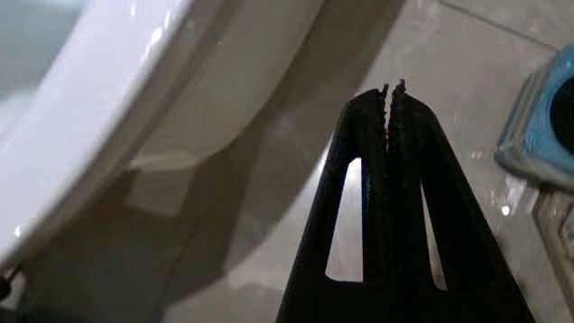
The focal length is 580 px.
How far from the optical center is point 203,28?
29.2 centimetres

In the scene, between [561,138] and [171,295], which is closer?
[561,138]

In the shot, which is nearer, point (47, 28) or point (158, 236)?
point (47, 28)

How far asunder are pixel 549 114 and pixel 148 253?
0.47m

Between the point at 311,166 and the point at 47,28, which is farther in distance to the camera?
the point at 311,166

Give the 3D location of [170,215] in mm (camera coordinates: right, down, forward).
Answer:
(-134, 62, 696)

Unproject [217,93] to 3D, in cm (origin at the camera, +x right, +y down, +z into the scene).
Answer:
(-6.5, -6.6, 56.3)

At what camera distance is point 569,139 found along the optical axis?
46.5cm

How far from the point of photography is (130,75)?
275 millimetres

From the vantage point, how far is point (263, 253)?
0.68 meters

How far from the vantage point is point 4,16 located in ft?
1.53

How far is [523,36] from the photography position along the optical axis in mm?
636

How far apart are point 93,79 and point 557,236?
0.50 m

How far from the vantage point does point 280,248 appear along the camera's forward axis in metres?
0.67

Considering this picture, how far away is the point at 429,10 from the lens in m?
0.66

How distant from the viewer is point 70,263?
722 mm

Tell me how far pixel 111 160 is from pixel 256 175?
393 millimetres

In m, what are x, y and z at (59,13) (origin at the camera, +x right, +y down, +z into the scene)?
(-0.178, -0.117, 0.467)

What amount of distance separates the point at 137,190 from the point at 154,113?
1.387 feet

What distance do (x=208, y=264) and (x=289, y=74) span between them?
23.9cm

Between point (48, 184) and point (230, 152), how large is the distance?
0.41 metres
